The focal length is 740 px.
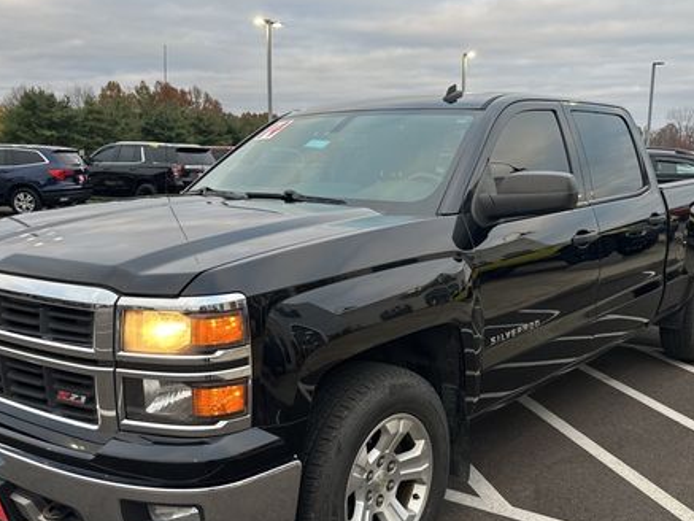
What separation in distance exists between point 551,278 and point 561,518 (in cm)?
113

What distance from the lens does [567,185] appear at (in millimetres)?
3079

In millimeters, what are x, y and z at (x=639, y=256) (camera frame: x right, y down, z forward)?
(1793, -23, 4544)

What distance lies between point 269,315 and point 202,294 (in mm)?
223

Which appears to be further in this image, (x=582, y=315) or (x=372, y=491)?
(x=582, y=315)

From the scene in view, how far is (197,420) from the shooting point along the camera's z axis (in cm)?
219

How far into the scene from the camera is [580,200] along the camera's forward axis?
4.00 m

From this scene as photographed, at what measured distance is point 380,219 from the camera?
9.63ft

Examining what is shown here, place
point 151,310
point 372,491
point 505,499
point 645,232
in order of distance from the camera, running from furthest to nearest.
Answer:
point 645,232, point 505,499, point 372,491, point 151,310

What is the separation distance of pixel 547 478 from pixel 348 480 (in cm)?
166

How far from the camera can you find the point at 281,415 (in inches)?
90.5

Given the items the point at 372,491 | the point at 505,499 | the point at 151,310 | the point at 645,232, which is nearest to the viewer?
the point at 151,310

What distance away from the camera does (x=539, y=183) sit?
3.01 m

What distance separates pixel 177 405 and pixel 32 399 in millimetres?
600

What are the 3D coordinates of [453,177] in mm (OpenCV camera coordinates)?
(463, -362, 3230)

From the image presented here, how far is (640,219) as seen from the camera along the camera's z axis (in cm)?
455

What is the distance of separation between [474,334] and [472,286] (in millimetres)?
199

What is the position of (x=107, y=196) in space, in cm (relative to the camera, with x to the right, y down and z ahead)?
(-673, -180, 2080)

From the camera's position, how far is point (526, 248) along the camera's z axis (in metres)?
3.41

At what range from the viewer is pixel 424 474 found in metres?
2.90

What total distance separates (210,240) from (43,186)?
16.7m

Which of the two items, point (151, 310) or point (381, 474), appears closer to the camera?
point (151, 310)

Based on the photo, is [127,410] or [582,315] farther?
[582,315]
